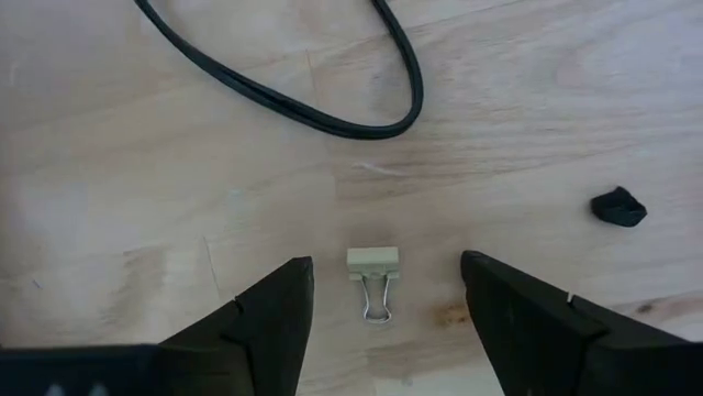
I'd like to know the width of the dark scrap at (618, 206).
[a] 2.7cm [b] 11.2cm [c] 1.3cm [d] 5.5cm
[c]

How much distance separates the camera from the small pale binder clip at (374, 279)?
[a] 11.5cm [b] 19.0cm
[a]

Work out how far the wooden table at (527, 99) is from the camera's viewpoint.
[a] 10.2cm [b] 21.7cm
[a]

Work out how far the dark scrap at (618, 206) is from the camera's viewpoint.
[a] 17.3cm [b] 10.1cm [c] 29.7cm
[b]

